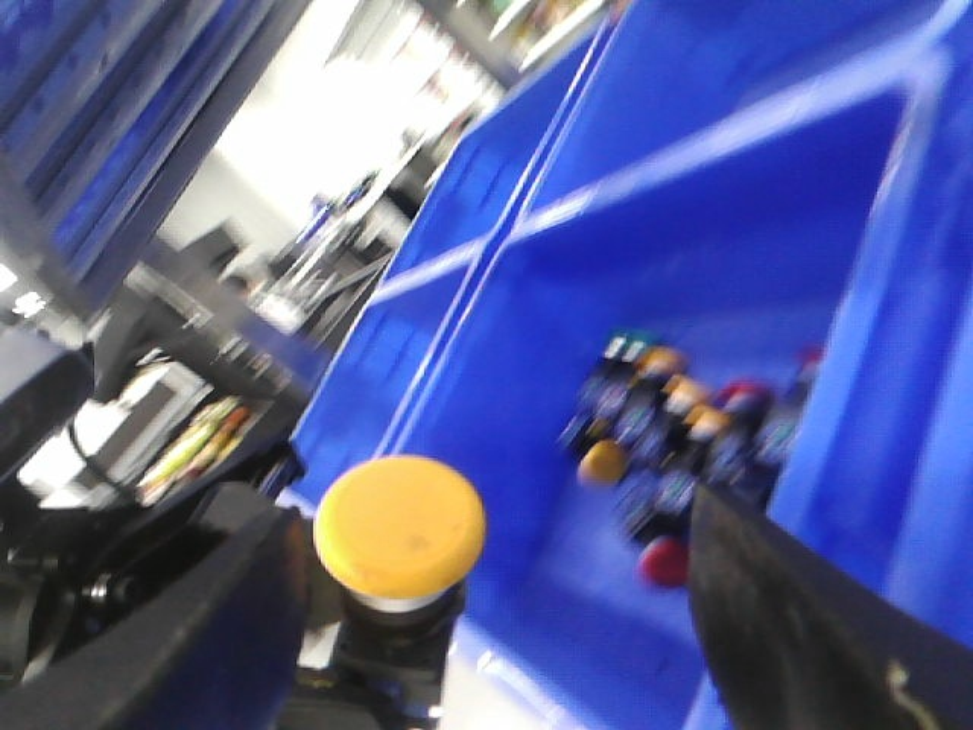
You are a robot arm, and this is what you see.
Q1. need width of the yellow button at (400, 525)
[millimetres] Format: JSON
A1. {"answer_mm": 38}

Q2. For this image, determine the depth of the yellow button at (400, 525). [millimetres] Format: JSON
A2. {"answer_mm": 171}

